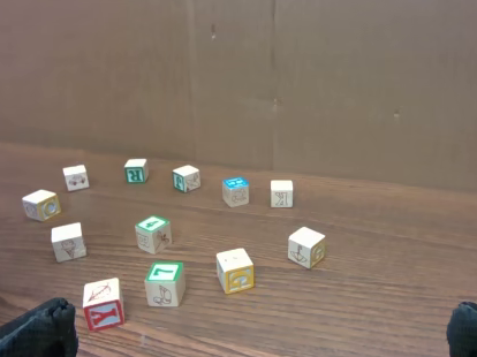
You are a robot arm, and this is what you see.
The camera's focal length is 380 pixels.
1. Which of the white cube located at (305, 252) or the pale cube located at (165, 278) would come nearer the other if slid leftward in the camera's view?
the white cube
2. If this photo were mirrored by mistake, on which side of the white cube located at (305, 252) would the pale cube located at (165, 278) appear, left or right?
right
